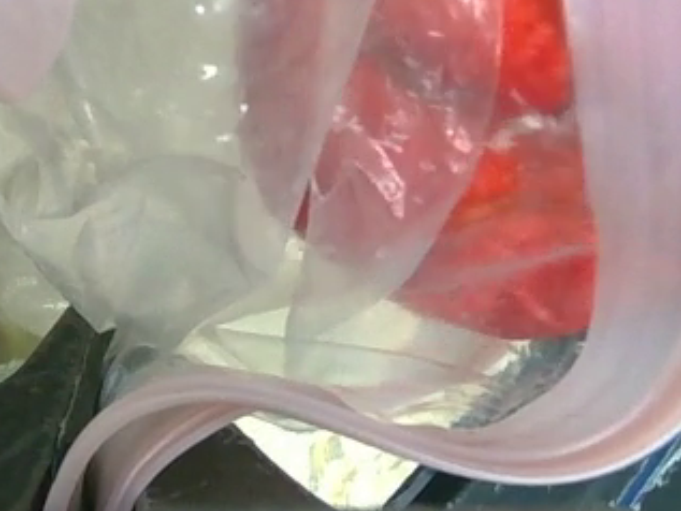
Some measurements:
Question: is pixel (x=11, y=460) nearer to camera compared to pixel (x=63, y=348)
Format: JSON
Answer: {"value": true}

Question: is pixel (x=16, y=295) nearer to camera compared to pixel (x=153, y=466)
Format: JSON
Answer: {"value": false}

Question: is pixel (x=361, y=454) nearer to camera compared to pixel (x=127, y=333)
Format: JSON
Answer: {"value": false}

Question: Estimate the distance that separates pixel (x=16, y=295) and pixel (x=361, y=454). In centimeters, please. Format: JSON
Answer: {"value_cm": 11.9}

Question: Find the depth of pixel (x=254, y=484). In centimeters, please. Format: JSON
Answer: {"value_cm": 7.9}

